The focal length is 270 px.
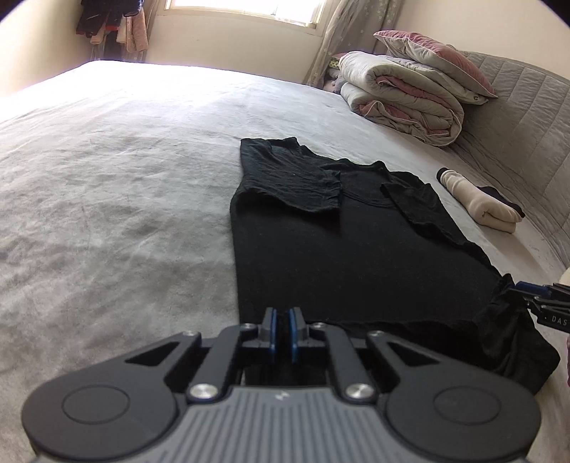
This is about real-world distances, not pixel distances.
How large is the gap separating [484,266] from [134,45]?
101.69 inches

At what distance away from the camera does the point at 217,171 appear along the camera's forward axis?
0.298 meters

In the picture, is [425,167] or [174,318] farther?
[425,167]

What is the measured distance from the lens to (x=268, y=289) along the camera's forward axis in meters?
0.186

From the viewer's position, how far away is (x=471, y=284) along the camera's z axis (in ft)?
0.846

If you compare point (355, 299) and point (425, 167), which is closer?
point (355, 299)

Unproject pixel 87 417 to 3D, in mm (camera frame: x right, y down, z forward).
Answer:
(-46, 39, 41)

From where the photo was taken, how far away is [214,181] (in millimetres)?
279

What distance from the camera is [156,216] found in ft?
0.699

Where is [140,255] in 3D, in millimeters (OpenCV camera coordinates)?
(-104, 3, 179)

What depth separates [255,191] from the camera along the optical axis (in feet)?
0.857

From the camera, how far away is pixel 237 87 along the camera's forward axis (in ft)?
2.494

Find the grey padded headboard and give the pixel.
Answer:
(517,125)

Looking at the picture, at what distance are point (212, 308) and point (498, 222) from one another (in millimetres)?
591

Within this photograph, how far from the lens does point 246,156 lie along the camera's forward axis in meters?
0.332

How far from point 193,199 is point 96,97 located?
0.558 metres

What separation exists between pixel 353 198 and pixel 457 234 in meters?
0.183

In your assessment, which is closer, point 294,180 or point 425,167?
point 294,180
